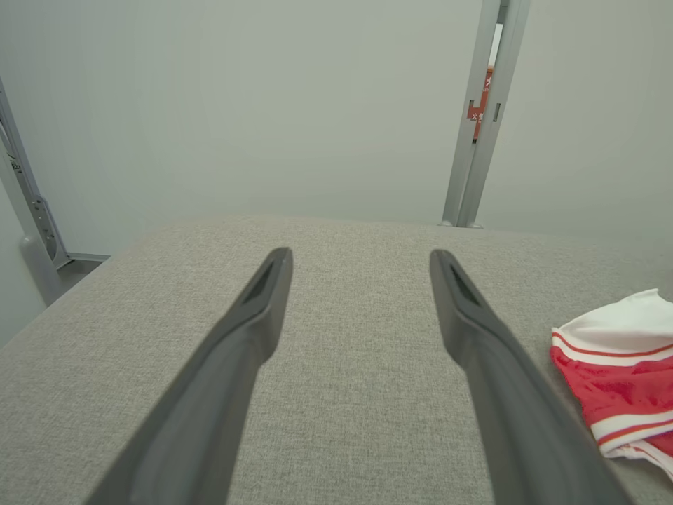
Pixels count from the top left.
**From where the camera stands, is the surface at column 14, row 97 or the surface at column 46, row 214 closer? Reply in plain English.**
The surface at column 14, row 97 is in front.

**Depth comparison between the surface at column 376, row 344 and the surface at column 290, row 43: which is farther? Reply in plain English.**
Farther: the surface at column 290, row 43

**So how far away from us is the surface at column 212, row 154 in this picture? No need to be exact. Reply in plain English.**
I'd say 74 centimetres.

